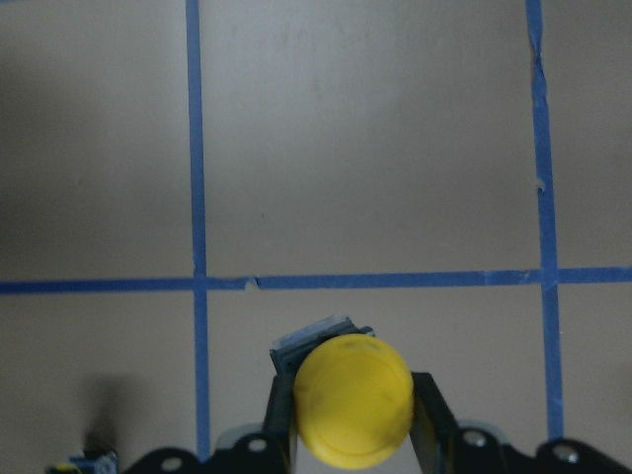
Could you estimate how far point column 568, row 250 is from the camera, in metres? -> 0.298
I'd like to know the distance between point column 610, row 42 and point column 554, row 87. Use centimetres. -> 4.5
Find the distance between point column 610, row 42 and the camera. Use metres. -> 0.298
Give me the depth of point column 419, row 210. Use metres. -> 0.315
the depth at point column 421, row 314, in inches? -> 12.3
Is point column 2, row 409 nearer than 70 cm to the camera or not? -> Yes
